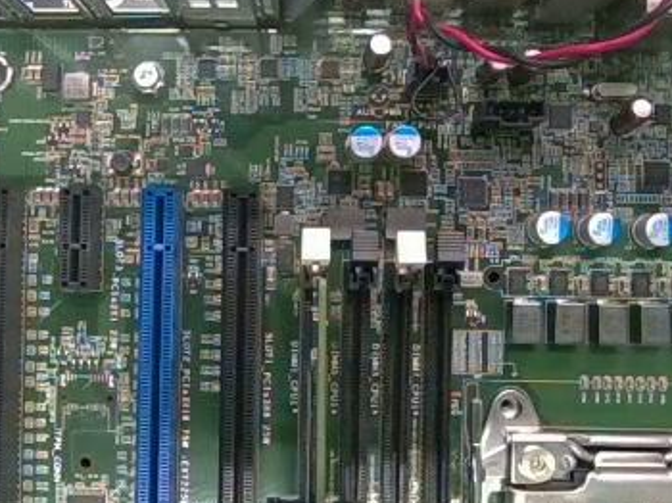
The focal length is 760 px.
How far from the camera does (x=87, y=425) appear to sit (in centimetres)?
18.9

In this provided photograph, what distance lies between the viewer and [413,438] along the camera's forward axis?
0.625 ft

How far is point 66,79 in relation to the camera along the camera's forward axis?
190mm

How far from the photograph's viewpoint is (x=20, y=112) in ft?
0.62

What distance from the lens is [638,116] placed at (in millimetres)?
185

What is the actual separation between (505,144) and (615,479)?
8.6 centimetres

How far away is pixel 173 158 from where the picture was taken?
19.2cm

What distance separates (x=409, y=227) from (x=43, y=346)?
0.10 m

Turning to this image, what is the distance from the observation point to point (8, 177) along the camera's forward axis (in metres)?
0.19

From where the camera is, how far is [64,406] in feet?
0.62

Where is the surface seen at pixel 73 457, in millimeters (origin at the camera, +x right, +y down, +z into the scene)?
(-67, 53, 189)

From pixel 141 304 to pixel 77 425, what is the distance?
36 millimetres

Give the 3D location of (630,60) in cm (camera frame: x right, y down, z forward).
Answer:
(7.5, -4.9, 19.7)

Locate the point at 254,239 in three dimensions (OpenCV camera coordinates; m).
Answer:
(-0.021, -0.003, 0.189)

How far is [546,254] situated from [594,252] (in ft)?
0.04

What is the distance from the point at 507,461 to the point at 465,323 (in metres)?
0.04

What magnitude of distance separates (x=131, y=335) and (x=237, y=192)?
45 mm

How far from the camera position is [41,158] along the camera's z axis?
19.0 centimetres
